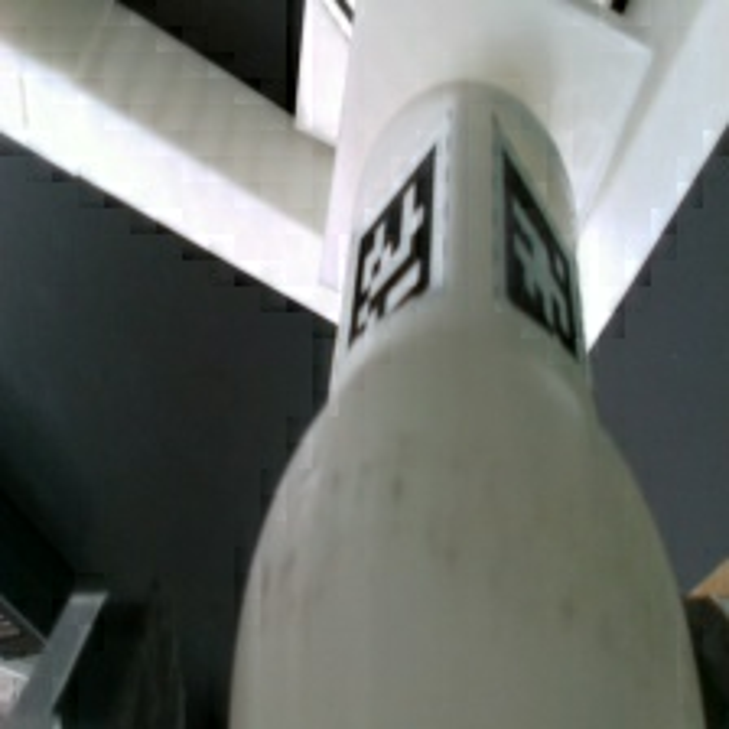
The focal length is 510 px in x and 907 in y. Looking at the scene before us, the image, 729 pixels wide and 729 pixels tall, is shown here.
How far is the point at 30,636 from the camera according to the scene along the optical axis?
1.088 feet

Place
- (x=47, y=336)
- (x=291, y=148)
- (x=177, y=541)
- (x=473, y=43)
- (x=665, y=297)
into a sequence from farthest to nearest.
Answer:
(x=177, y=541)
(x=47, y=336)
(x=665, y=297)
(x=291, y=148)
(x=473, y=43)

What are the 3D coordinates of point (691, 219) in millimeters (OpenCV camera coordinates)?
(117, -28, 187)

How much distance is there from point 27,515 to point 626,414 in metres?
0.348

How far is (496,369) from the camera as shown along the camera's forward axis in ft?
0.245

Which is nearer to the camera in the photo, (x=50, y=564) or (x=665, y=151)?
(x=665, y=151)

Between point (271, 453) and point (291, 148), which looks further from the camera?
point (271, 453)

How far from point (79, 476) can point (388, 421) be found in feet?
0.941

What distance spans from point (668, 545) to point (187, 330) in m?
0.254

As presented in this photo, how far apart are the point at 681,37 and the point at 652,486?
0.530 ft

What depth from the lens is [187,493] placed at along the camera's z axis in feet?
0.974

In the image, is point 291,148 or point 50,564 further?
point 50,564

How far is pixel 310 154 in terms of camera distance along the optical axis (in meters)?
0.176

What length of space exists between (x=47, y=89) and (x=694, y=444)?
269 mm

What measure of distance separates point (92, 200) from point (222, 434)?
0.091m

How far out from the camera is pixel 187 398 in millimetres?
260

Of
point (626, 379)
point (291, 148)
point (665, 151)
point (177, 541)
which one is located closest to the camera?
point (665, 151)

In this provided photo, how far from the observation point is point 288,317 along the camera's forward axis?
22.8 cm

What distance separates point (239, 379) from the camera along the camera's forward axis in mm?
249

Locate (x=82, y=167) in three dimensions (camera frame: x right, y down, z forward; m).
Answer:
(-0.090, -0.034, 0.163)

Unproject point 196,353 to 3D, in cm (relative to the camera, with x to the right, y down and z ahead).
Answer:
(-8.2, -0.1, 24.4)

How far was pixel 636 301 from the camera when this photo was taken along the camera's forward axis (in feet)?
0.676

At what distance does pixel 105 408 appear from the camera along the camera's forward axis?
10.61 inches
